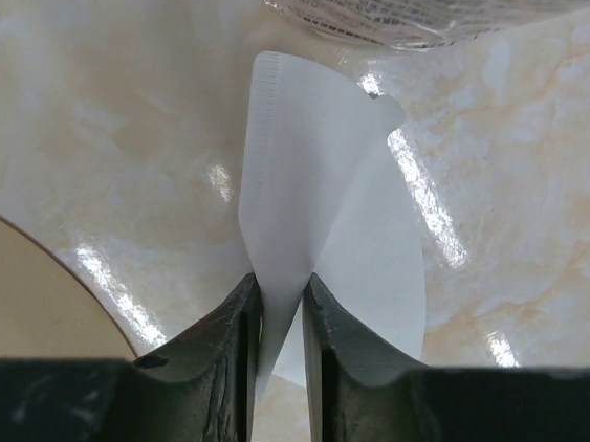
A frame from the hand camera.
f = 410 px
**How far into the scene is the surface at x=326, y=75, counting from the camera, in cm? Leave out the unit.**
12.4

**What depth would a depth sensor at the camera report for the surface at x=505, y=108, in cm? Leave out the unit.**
13.3

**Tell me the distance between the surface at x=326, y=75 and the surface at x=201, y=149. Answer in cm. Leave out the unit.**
4.7

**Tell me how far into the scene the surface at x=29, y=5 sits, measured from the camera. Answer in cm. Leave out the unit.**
12.3

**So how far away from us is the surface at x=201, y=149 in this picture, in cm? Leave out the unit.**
13.6

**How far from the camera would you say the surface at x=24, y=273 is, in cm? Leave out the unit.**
15.0

